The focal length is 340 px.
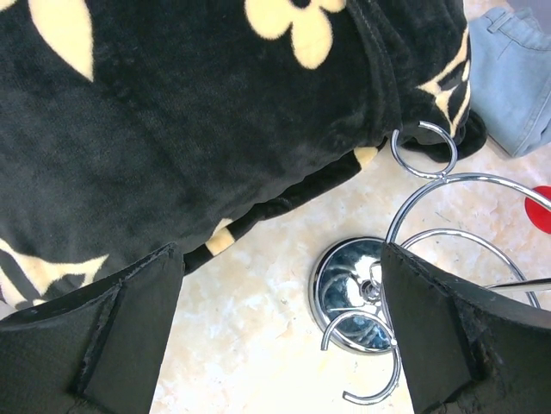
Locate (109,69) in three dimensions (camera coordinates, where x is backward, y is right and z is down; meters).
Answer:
(-0.250, -0.127, -0.103)

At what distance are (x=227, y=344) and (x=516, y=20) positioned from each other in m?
0.674

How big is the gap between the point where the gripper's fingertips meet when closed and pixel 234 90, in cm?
17.9

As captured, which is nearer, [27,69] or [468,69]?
[27,69]

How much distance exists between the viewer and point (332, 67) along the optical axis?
1.019 feet

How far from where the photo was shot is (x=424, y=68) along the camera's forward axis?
36.0 centimetres

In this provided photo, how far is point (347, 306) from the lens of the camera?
0.404 m

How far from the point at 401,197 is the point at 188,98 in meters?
0.332

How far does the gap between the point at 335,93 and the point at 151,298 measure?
27.6 cm

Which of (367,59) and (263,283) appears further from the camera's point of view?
(263,283)

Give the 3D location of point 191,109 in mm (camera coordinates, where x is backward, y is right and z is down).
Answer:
(-272, -71, -80)

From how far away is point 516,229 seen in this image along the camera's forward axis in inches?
18.73

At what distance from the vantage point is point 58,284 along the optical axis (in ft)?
0.959

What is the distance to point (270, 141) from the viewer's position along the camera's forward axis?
0.318 meters

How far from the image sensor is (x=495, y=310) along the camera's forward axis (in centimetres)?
7.4

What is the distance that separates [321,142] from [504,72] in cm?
36.8

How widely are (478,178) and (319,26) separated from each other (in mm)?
182

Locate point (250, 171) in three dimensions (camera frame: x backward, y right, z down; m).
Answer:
(-0.320, -0.028, -0.034)

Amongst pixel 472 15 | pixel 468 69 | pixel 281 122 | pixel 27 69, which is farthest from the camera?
pixel 472 15

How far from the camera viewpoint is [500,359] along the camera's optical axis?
67mm

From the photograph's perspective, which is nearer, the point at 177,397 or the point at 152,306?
the point at 152,306

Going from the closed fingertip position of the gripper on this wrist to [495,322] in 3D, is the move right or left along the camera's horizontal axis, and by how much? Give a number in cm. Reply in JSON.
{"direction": "right", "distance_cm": 4.4}

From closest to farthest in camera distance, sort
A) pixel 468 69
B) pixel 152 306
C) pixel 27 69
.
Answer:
pixel 152 306, pixel 27 69, pixel 468 69

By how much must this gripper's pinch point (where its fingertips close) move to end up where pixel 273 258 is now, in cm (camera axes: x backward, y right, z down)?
(-28.7, -0.9, 4.6)

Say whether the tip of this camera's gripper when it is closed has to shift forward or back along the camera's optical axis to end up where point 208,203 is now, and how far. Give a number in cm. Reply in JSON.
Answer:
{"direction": "forward", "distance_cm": 16.4}

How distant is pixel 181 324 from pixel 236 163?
0.220 meters

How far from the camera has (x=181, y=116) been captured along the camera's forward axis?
27.1cm
